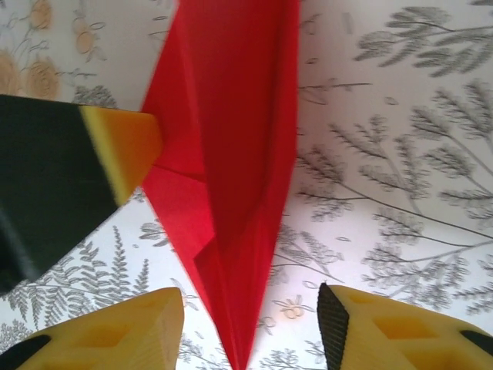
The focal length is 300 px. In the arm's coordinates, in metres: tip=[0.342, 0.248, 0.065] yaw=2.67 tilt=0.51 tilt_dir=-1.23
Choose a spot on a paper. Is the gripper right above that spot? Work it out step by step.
Paper: pixel (320, 250)
Going straight down, the gripper lands at: (292, 250)
Offset right in the image ≈ 0.013 m
Offset up in the image ≈ 0.001 m
Image right, in the arm's axes = (cos(yaw), sin(yaw)) = (cos(2.67), sin(2.67)) = (-0.891, 0.454)
Image up, in the arm's axes = (-sin(yaw), cos(yaw)) = (-0.454, -0.891)
Move = offset right · image right + offset up · image up = 0.013 · (-0.891, 0.454) + 0.001 · (-0.454, -0.891) = (-0.012, 0.005) m
New position = tip + move = (0.342, 0.248) + (-0.012, 0.005) = (0.330, 0.253) m
Distance to move = √((-0.012)² + 0.005²) = 0.013 m
Lined up (within 0.02 m)? 0.013 < 0.02, so yes
